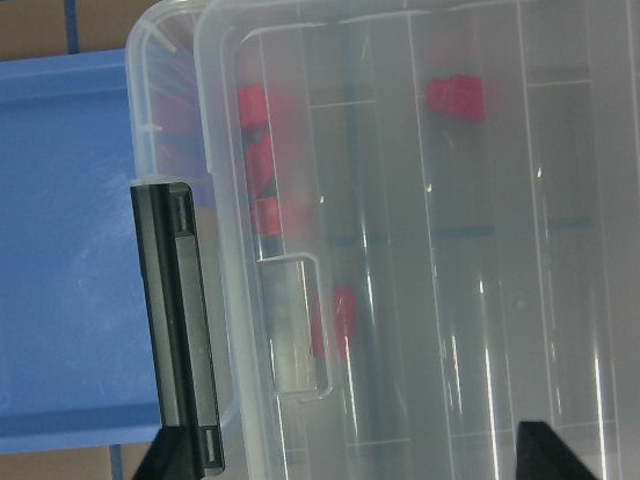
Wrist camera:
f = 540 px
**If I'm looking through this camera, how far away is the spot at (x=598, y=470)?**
~37.9 centimeters.

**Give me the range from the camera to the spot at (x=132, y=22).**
~46.5 centimeters.

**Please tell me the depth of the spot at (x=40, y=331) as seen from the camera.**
~47.9 centimeters.

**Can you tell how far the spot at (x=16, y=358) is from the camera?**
~48.0 centimeters.

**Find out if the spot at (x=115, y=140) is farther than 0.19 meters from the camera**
Yes.

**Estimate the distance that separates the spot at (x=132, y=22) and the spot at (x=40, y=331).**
~28.6 centimeters.

